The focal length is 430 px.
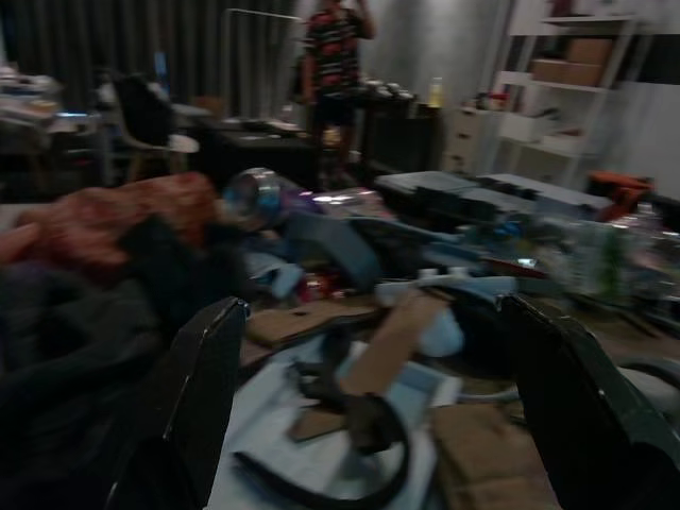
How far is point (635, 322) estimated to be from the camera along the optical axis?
0.406m

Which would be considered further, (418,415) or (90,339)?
(418,415)

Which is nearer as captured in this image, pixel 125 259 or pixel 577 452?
pixel 577 452

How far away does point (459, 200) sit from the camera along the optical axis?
452 mm

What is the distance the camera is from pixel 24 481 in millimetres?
150

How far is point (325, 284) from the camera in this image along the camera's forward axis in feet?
1.228

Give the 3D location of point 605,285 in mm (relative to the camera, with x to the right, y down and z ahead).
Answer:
(243, 31, 404)

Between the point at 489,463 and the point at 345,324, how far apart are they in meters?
0.127

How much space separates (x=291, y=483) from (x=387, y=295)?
0.171m

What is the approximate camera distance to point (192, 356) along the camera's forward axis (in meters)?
0.079

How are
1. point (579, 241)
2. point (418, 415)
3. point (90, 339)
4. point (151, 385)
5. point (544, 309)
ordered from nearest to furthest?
1. point (151, 385)
2. point (544, 309)
3. point (90, 339)
4. point (418, 415)
5. point (579, 241)

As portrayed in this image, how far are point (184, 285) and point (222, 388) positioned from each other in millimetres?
162

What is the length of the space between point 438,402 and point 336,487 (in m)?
0.083

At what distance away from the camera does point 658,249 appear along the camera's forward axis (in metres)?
0.402

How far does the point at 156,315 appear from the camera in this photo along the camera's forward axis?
8.99 inches

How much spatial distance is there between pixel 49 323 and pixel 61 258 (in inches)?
4.02

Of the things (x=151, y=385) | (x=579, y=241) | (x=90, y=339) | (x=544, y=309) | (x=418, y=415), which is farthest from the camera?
(x=579, y=241)

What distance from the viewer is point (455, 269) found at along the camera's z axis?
0.331m

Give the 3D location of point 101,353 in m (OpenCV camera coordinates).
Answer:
(-0.100, 0.041, 0.175)

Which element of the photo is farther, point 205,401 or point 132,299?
point 132,299

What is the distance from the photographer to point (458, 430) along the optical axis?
0.217 meters

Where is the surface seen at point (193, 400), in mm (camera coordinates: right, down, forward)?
(-27, 26, 75)

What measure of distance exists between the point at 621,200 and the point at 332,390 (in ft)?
1.881
